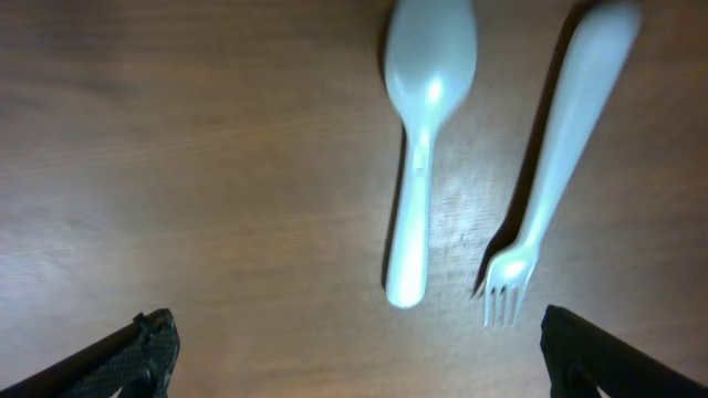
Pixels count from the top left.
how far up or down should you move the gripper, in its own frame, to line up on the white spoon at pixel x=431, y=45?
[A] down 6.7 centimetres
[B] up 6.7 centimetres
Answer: B
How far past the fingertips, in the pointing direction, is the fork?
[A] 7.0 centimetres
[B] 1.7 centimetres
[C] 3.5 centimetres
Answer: A
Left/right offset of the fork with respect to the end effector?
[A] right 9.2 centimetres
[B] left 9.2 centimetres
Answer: A
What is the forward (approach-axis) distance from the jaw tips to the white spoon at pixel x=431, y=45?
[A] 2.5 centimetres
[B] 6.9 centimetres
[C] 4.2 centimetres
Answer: B
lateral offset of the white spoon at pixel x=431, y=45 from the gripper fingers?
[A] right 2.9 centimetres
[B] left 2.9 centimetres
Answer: A
